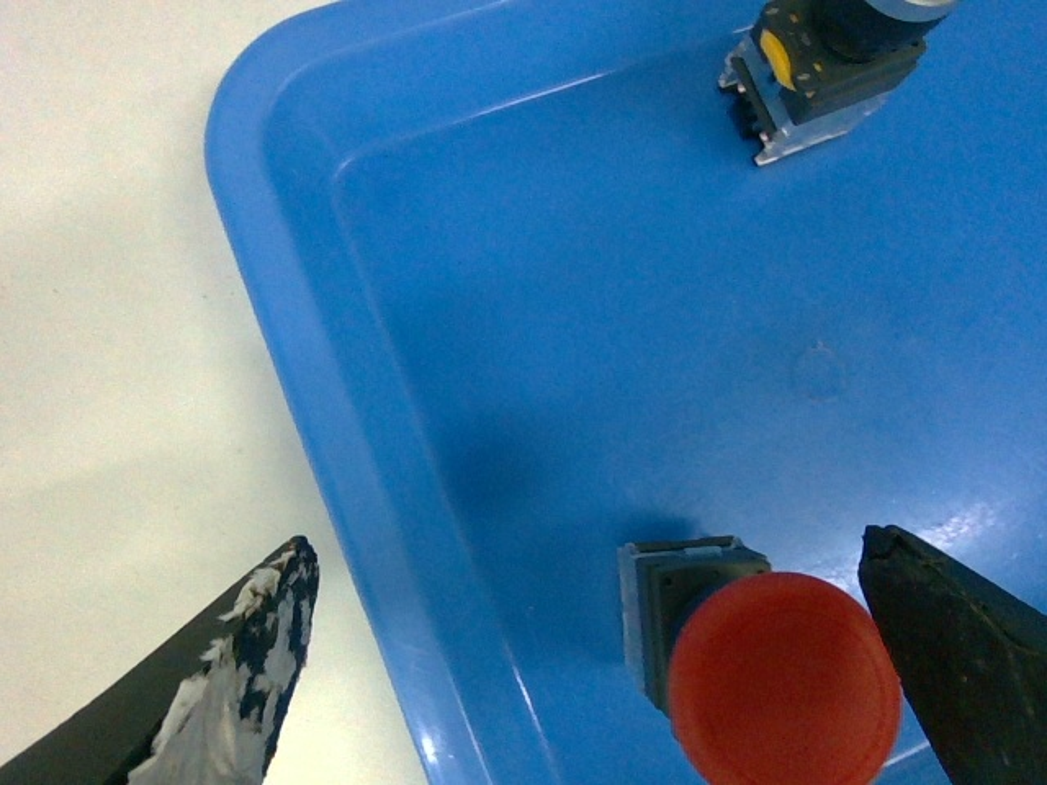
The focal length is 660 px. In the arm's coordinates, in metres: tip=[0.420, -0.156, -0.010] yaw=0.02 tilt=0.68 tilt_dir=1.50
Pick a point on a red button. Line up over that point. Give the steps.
Red button: pixel (786, 674)
Spot straight below the gripper: (554, 538)
Offset right in the picture ≈ 0.028 m
Offset up in the picture ≈ -0.018 m
Picture right, in the arm's axes = (cos(yaw), sin(yaw)) = (cos(0.02), sin(0.02)) = (1.000, 0.020)
Picture up, in the arm's axes = (-sin(yaw), cos(yaw)) = (-0.020, 1.000)
Move = offset right * picture right + offset up * picture up = 0.028 * (1.000, 0.020) + (-0.018) * (-0.020, 1.000) = (0.028, -0.017) m
New position = tip + move = (0.420, -0.156) + (0.028, -0.017) = (0.448, -0.173) m
Distance to move = sqrt(0.028^2 + (-0.017)^2) = 0.033 m
Lined up before moving (within 0.02 m)? 0.033 >= 0.02, so no
